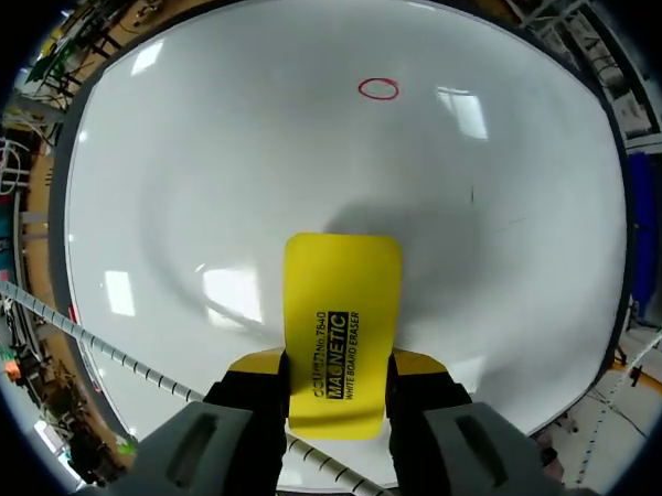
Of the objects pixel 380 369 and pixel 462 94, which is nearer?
pixel 380 369

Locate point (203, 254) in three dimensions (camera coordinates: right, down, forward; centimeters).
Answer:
(-9.1, 0.4, 14.9)

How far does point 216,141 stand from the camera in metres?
0.14

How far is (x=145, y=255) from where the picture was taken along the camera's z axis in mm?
149

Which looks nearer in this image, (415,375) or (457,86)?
(415,375)

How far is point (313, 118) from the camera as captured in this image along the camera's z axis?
0.466 feet

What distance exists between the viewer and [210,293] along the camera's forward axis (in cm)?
15.1

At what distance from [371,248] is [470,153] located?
126 mm

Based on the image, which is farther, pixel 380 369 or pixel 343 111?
pixel 343 111

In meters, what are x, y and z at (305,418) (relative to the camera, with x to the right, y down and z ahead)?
(-0.012, 0.077, 0.085)

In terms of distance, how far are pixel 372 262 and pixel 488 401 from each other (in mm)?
223

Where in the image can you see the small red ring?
(376, 88)

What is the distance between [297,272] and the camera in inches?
3.53

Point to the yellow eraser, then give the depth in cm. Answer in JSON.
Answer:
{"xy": [343, 312], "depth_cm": 8.8}

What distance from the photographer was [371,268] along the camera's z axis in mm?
89

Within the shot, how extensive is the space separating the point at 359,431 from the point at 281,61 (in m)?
0.25

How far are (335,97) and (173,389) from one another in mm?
292

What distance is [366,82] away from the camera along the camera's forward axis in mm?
139

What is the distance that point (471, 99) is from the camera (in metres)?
0.14
